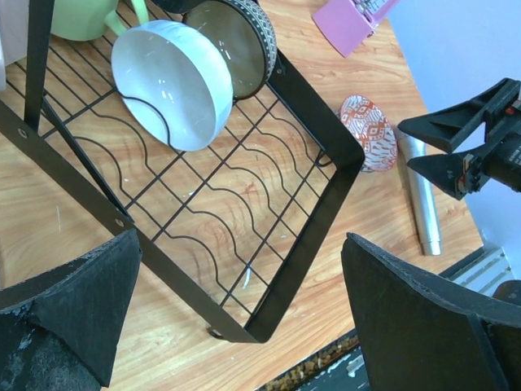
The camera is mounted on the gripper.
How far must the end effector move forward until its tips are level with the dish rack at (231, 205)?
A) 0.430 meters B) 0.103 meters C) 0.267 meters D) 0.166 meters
D
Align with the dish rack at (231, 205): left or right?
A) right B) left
B
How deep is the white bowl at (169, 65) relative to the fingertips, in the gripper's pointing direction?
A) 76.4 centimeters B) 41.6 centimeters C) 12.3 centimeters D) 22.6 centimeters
D
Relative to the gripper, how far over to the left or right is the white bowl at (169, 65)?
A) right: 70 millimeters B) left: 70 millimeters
B
